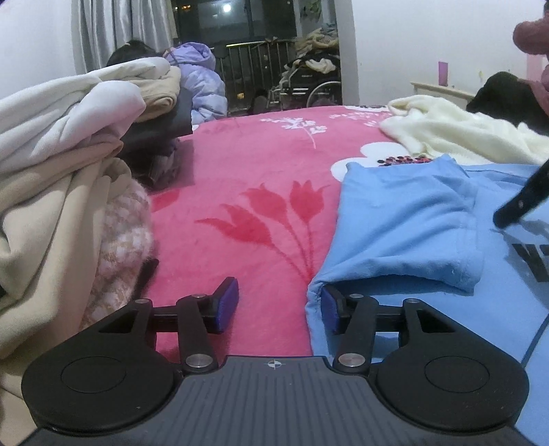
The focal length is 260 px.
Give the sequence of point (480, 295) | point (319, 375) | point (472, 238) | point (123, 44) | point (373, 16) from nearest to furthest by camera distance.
point (319, 375)
point (480, 295)
point (472, 238)
point (123, 44)
point (373, 16)

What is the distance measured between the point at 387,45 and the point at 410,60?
0.191 meters

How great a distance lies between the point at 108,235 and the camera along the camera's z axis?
0.131 m

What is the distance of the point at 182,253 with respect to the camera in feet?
0.635

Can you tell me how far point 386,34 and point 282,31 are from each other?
71.70 inches

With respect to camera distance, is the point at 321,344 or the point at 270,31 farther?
the point at 270,31

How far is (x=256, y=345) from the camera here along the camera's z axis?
12.3 centimetres

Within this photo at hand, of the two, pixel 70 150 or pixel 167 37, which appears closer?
pixel 70 150

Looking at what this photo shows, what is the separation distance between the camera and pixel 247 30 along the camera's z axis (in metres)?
2.449

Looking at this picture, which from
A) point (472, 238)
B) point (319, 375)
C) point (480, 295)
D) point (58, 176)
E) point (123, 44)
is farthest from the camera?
point (123, 44)

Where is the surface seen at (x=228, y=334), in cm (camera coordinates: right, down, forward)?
(-2.5, 6.1, 13.0)

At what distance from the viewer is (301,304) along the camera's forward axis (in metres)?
0.142

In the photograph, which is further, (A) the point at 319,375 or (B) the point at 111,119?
(B) the point at 111,119

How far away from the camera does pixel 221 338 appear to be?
12.8 centimetres

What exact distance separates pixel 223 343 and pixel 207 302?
4.0 cm

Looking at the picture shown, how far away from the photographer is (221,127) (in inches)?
21.47

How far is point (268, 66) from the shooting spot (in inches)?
104.68

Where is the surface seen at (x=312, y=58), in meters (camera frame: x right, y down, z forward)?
(0.291, -1.286, 1.698)

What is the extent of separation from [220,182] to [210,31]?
3081 mm

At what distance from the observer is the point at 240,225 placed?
0.219m

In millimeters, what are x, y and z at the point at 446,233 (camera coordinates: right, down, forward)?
(125, 8, 157)

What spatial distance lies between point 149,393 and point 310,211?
7.79 inches

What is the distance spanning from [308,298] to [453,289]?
0.094 metres
